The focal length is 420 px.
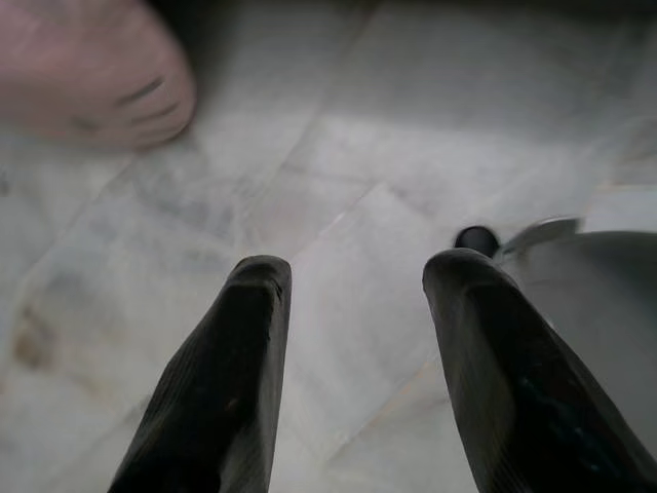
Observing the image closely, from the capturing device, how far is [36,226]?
0.745 metres

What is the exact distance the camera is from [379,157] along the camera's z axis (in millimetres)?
610

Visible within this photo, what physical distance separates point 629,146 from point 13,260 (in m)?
1.015

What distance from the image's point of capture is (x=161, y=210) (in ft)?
2.200

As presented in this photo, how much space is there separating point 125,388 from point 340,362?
37.3cm

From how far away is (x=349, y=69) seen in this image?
61.5 cm

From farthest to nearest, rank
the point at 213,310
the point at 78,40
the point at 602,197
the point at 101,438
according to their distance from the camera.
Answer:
the point at 101,438 > the point at 602,197 > the point at 78,40 > the point at 213,310

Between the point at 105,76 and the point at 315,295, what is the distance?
0.393 meters

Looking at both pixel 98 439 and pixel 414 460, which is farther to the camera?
pixel 98 439

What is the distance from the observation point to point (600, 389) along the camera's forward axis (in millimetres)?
60

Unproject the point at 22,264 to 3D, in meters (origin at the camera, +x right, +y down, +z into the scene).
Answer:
(-0.561, 0.035, 0.752)

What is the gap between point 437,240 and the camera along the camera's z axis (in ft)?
1.964

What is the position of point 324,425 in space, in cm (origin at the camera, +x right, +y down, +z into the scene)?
(-1.1, 27.0, 62.4)

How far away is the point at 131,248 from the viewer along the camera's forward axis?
0.683 metres

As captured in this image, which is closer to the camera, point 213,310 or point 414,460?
point 213,310

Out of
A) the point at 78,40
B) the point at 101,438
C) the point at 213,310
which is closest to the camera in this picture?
the point at 213,310

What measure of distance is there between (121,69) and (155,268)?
0.999ft

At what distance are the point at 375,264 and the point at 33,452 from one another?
0.722 metres

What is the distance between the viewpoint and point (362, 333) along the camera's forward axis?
0.617 metres

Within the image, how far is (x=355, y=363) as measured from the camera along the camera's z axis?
61.8 centimetres

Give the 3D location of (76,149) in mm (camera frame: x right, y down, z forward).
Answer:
(-446, -167, 725)

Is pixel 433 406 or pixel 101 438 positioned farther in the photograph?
pixel 101 438

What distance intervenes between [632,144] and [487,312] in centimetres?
63.8
